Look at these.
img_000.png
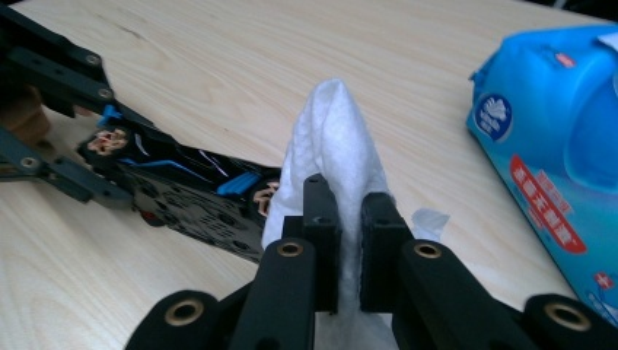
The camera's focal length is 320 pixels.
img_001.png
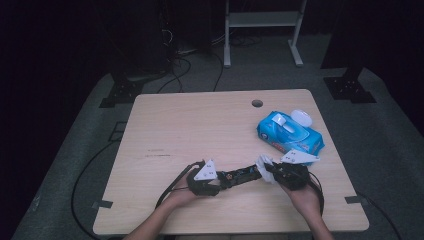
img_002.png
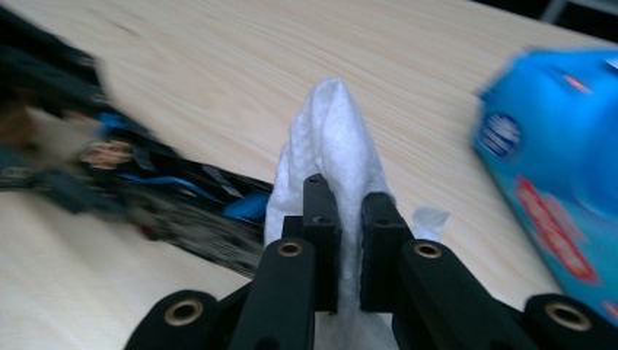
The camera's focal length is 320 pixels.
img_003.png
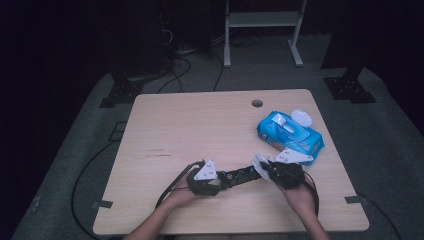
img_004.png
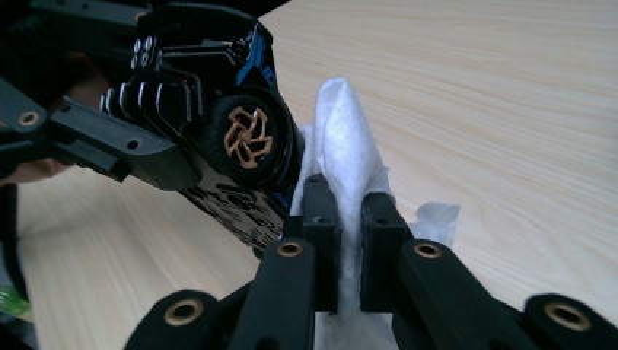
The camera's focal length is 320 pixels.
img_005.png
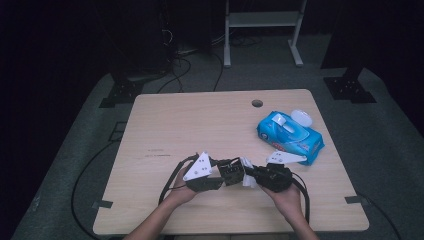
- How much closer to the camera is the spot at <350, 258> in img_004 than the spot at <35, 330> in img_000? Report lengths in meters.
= 0.073
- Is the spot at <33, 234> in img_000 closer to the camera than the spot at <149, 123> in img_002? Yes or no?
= Yes
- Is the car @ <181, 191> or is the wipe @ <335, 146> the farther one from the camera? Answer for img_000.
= car
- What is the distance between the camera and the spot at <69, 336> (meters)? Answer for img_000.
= 0.156
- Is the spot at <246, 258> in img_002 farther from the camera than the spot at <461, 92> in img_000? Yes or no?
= No
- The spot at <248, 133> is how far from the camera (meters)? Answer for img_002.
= 0.243
